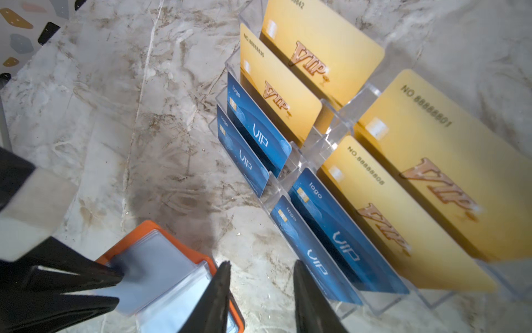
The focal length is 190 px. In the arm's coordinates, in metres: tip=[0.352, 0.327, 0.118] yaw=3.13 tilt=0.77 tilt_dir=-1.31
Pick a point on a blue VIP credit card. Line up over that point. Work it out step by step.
Blue VIP credit card: pixel (353, 252)
Going straight down, the gripper lands at: (285, 246)
Offset right in the picture ≈ 0.052 m
Offset up in the picture ≈ 0.005 m (measured parallel to the ground, though from here the point appears below the landing spot)
Picture right, in the arm's axes = (cos(yaw), sin(yaw)) = (cos(3.13), sin(3.13)) = (-1.000, 0.012)
Picture up, in the arm's axes = (-sin(yaw), cos(yaw)) = (-0.012, -1.000)
Move = offset right * picture right + offset up * picture up = 0.052 * (-1.000, 0.012) + 0.005 * (-0.012, -1.000) = (-0.052, -0.004) m
Target = tip + move = (0.352, 0.327) + (-0.052, -0.004) = (0.300, 0.323) m
Length of the move = sqrt((-0.052)^2 + (-0.004)^2) = 0.052 m
Lined up already (within 0.02 m)? 0.052 >= 0.02, so no
